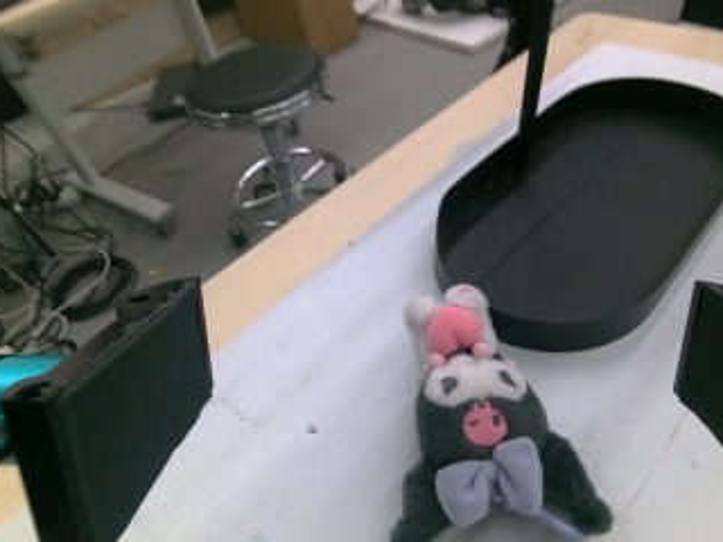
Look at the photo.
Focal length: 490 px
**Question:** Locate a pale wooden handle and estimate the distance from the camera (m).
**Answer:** No pale wooden handle in this image

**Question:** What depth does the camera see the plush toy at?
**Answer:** 0.21 m

